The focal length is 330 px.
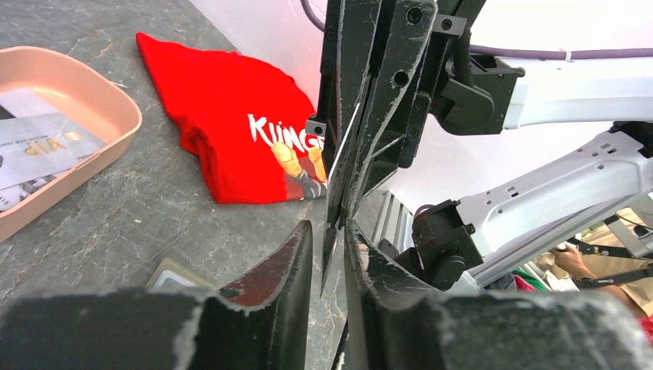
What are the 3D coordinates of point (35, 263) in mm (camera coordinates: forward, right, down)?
(213, -192, 50)

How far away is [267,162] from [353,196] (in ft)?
1.066

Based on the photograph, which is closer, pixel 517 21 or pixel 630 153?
pixel 630 153

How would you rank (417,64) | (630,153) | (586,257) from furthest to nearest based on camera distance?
(586,257) > (630,153) > (417,64)

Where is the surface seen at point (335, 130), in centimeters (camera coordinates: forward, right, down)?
(21.4, 0.2, -3.6)

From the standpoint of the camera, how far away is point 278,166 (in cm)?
48.5

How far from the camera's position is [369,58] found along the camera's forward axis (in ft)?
0.585

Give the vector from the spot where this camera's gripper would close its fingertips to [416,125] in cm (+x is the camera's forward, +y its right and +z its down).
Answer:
(6.2, 5.6, -5.7)

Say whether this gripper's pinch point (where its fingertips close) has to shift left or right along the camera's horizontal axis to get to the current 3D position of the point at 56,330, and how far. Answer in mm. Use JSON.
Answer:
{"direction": "left", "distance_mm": 24}

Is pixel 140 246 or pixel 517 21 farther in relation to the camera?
pixel 517 21

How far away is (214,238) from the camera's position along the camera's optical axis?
32.7cm

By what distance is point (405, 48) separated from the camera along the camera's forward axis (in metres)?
0.174

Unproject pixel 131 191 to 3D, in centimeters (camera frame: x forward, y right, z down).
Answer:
(29.6, -18.0, 0.5)

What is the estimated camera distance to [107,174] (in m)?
0.290

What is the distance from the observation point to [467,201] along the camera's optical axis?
0.419 m

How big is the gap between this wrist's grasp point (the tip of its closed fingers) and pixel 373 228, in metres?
0.448

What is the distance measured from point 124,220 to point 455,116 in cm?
28.8

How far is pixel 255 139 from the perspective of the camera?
488 mm

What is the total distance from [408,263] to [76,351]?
1.453ft

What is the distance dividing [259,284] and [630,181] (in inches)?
16.71

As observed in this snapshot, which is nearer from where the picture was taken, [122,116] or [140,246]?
[140,246]

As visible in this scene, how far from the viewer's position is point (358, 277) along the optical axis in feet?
0.274

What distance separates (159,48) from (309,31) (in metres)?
0.327

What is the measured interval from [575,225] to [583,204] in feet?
1.064

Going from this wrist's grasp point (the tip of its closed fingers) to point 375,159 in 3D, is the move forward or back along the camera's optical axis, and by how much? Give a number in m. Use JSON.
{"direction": "forward", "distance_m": 0.062}

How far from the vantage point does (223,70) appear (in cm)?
53.1

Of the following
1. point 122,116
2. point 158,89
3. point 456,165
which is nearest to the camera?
point 122,116
